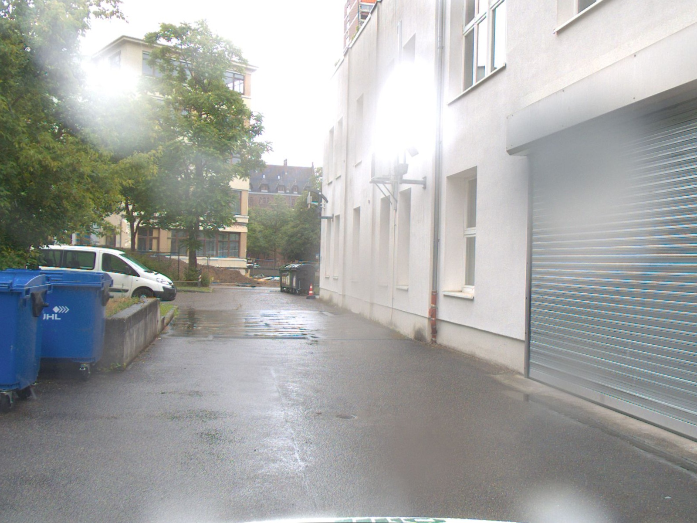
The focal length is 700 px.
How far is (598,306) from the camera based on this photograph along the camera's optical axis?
28.7ft

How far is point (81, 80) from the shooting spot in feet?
41.9

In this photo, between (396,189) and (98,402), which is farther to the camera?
(396,189)

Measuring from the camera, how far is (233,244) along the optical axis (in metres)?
73.0

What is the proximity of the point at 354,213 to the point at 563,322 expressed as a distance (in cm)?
1443

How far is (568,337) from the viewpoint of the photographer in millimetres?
9381

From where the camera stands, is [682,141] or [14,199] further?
[14,199]

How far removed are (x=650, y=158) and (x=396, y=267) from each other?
1045 centimetres

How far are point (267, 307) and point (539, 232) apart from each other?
15687mm

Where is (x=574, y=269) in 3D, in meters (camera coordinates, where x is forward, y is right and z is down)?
(9.24, 2.98, 0.09)

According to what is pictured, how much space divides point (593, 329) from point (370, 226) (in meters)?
12.2

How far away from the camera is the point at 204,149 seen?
38.0 m

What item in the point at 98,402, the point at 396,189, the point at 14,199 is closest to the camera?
the point at 98,402

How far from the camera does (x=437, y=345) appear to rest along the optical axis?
14510mm

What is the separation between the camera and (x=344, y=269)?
24595mm

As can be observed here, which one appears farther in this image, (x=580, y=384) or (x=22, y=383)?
(x=580, y=384)

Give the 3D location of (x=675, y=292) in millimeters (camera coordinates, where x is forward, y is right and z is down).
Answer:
(7226, 3372, 304)

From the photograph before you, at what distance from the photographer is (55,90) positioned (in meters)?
12.5

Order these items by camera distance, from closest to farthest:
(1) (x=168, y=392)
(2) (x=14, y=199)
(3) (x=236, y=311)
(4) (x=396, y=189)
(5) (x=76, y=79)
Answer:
1. (1) (x=168, y=392)
2. (5) (x=76, y=79)
3. (2) (x=14, y=199)
4. (4) (x=396, y=189)
5. (3) (x=236, y=311)

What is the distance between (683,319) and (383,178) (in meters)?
11.1

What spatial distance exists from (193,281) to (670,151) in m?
35.9

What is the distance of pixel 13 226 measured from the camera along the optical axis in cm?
1421

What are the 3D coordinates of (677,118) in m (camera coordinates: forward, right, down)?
(7.21, 3.39, -1.40)
